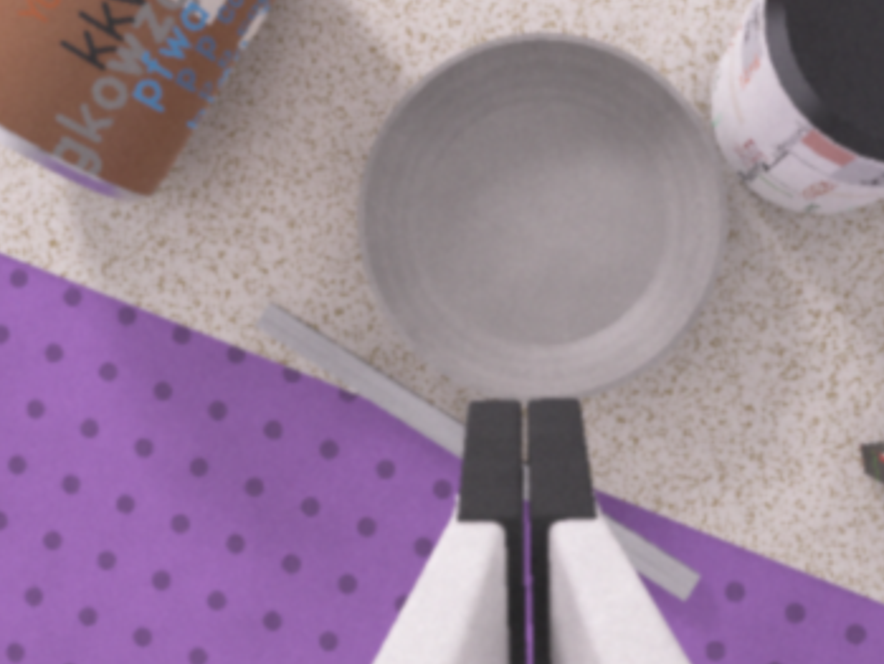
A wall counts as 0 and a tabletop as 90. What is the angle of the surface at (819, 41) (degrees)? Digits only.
90
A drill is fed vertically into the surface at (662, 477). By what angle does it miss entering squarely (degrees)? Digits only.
0
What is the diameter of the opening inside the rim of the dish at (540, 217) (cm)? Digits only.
11.7
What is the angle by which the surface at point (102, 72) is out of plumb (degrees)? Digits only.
54
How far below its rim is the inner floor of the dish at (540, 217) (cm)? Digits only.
1.9
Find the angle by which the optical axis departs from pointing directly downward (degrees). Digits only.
9
